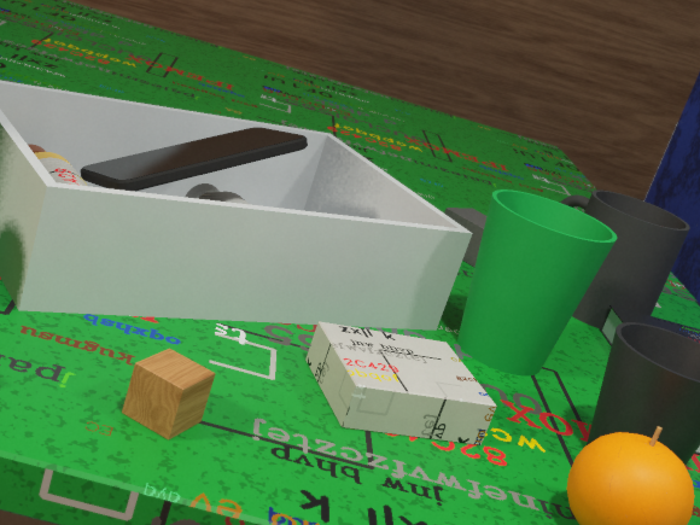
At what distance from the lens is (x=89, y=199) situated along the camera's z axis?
0.58 metres

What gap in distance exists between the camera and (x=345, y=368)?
59.2cm

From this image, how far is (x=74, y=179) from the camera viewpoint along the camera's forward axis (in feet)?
2.21

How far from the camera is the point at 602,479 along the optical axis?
53.5 centimetres

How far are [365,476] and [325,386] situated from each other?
0.266 feet

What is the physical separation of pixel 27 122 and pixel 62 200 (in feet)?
0.65

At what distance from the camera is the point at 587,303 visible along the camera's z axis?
88.0 cm

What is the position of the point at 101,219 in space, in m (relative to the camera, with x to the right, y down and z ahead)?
(-0.137, -0.024, 0.592)

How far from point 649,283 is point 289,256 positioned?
0.34 meters

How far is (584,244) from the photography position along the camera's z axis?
691 millimetres

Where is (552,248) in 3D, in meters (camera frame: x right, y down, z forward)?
(0.127, -0.009, 0.691)

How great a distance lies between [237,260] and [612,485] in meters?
0.25

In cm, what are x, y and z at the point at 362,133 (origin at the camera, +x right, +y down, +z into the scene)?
(1.5, -15.4, 129.2)

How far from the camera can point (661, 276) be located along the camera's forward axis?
2.873ft

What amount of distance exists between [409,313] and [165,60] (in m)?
0.71

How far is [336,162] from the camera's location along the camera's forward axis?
0.87 metres

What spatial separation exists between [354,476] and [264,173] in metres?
0.38

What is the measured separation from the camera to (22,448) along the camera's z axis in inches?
18.54
